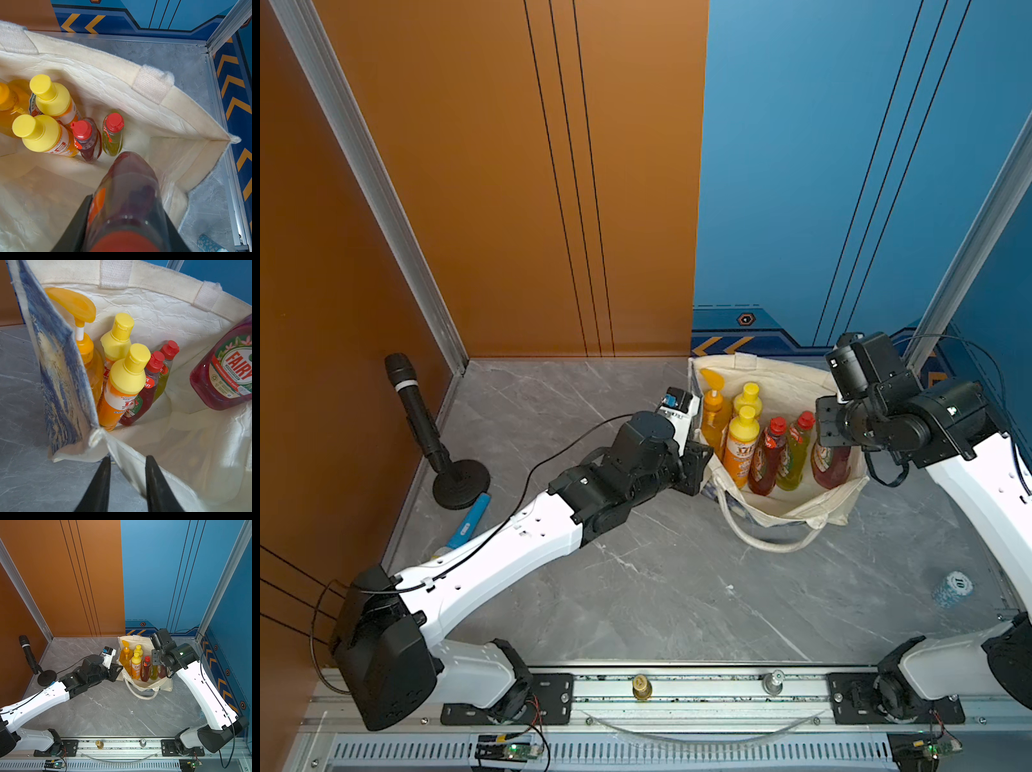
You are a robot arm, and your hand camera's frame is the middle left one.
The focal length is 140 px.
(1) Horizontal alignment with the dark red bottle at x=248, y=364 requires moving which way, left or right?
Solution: Right.
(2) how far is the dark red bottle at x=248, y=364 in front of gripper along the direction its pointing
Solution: 10.7 cm.
